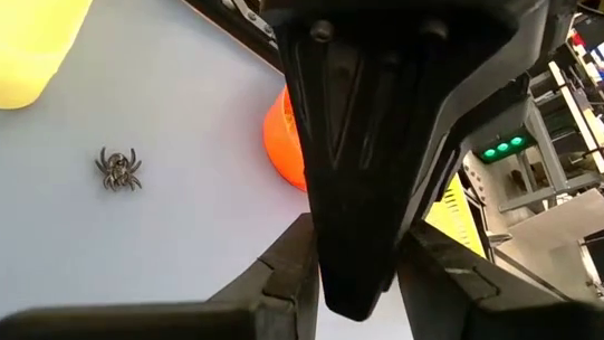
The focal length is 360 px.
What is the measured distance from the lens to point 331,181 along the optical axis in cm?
8.6

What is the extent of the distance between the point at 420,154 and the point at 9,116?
0.25 m

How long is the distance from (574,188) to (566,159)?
312mm

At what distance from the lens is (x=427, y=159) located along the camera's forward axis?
3.04 inches

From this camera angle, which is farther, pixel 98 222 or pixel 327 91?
pixel 98 222

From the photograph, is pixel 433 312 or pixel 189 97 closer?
pixel 433 312

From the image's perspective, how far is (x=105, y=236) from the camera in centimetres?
22.7

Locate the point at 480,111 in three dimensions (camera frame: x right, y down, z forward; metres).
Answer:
(0.055, -0.018, 0.109)

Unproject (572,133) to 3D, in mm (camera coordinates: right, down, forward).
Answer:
(2344, -316, 3031)

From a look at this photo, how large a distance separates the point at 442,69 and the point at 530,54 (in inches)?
0.73

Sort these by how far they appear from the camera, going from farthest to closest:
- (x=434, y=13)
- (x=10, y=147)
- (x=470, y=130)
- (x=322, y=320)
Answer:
1. (x=322, y=320)
2. (x=10, y=147)
3. (x=470, y=130)
4. (x=434, y=13)

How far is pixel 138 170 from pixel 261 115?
141 mm

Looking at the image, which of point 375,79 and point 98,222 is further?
point 98,222

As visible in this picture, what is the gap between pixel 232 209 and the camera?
29.6 centimetres

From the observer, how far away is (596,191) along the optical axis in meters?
2.70

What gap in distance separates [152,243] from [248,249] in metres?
0.07

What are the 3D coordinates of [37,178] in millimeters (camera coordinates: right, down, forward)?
(-154, 5, 218)

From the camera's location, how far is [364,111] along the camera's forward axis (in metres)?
0.08

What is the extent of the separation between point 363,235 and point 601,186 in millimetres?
3638

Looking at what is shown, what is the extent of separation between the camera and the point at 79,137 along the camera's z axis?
24.3 cm

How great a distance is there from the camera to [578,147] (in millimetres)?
2923

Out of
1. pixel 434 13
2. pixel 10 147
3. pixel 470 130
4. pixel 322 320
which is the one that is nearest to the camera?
pixel 434 13

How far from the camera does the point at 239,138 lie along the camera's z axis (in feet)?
1.10
